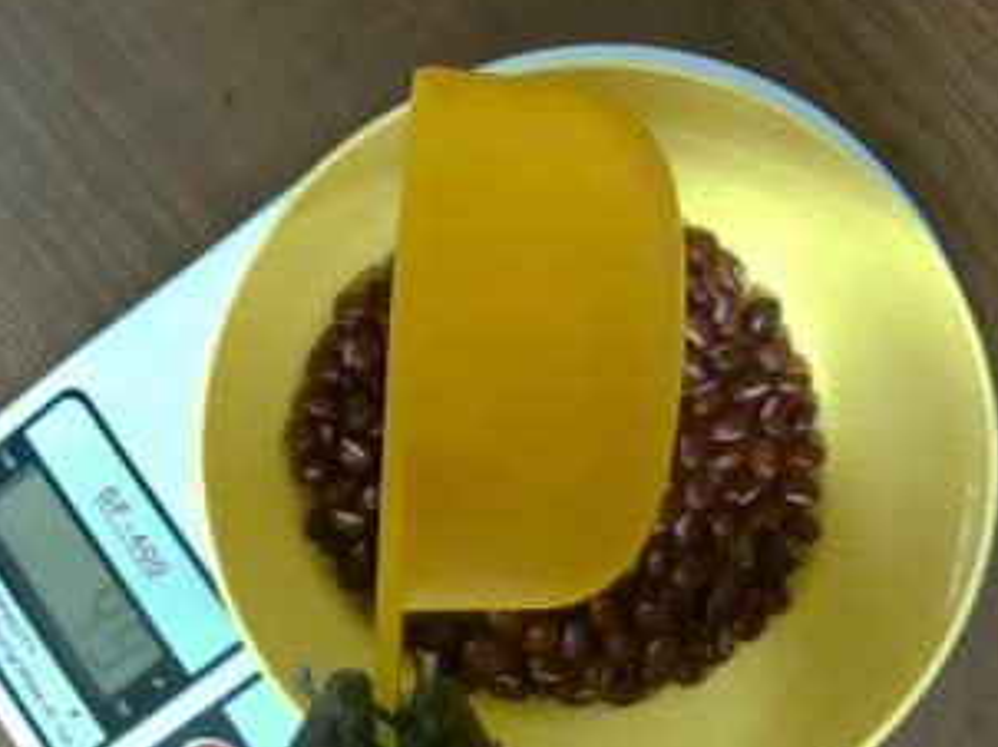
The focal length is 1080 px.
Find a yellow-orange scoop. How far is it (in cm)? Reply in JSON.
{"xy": [523, 338], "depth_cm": 10.2}
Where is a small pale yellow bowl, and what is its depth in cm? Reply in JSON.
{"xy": [913, 457], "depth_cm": 16.9}
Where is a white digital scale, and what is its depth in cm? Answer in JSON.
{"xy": [74, 566], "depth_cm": 23.5}
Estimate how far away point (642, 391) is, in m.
0.10
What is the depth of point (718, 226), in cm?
19.3
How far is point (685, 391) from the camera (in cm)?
19.8
